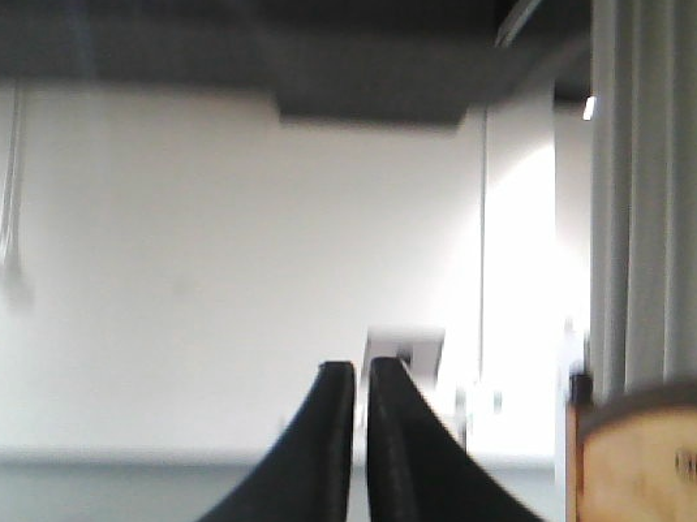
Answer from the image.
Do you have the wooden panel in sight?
Yes.

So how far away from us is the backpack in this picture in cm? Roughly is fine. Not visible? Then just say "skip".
skip

